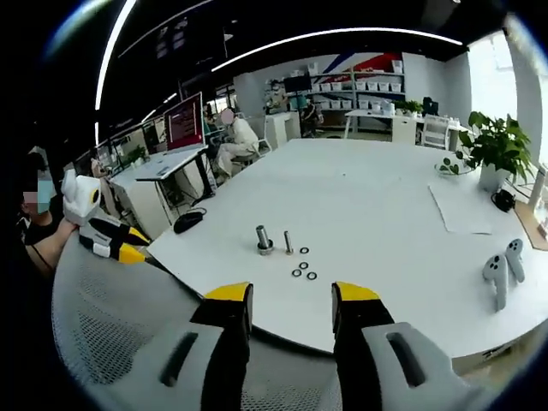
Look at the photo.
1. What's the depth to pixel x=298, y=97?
About 3.64 metres from the camera.
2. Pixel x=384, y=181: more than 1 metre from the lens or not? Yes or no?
no
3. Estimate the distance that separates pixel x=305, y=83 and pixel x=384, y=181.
Just about 3.76 metres.
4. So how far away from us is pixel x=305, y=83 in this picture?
3.31 metres from the camera.
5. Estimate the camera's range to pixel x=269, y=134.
Somewhere near 3.56 metres.
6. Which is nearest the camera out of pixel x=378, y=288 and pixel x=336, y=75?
Should be pixel x=378, y=288.
